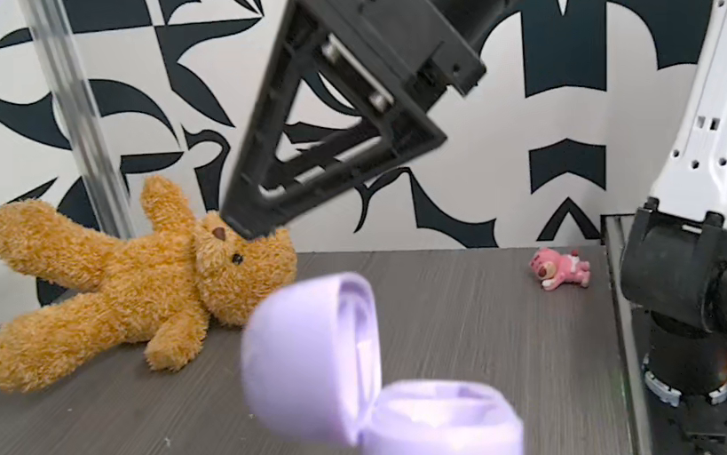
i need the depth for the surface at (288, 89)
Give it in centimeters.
19.9 centimetres
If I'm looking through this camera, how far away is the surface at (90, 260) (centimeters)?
68.7 centimetres
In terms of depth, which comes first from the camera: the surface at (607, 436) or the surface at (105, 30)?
The surface at (607, 436)
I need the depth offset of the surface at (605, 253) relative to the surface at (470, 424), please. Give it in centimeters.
61.9 centimetres
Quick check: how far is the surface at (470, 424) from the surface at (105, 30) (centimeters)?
92.2 centimetres
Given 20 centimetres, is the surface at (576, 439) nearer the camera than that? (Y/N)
N
